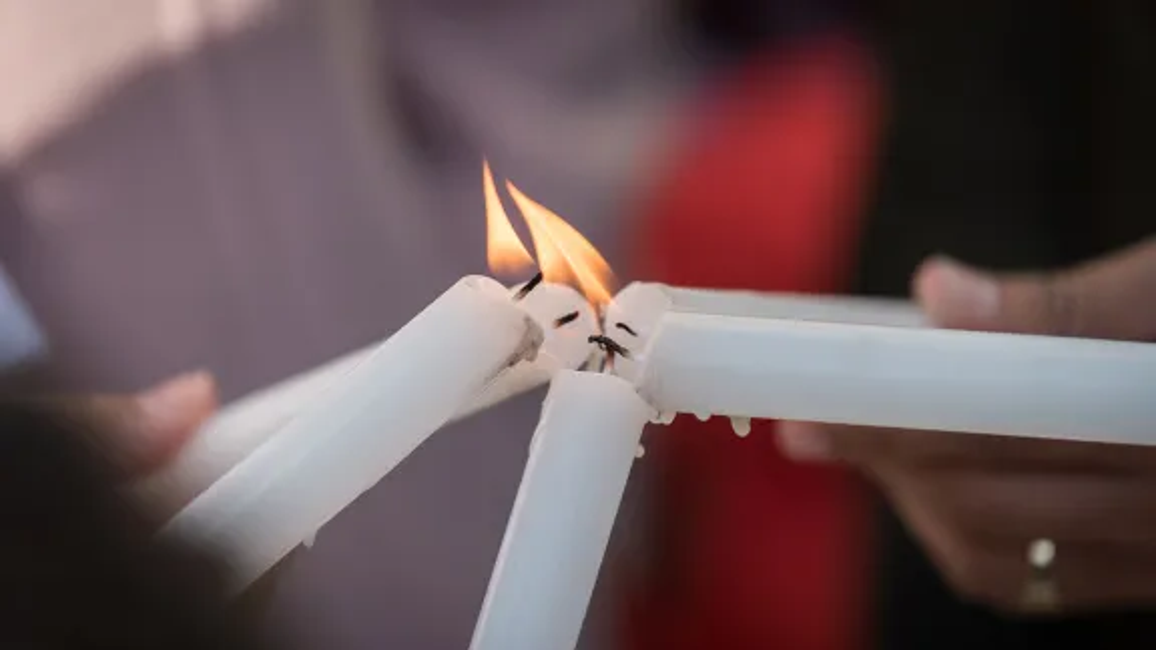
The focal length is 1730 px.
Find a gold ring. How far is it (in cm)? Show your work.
Location: (1040, 580)
Edges: (1040, 612), (1042, 540)
Size in pixels = √((1042 − 1040)² + (612 − 540)²) = 72 px
Actual size ≈ 1.7 cm
Depth = focal length × actual size / size in pixels = 1730 × 1.7 / 72 = 40.8 cm
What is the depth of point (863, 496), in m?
0.451
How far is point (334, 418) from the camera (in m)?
0.195
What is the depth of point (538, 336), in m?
0.204
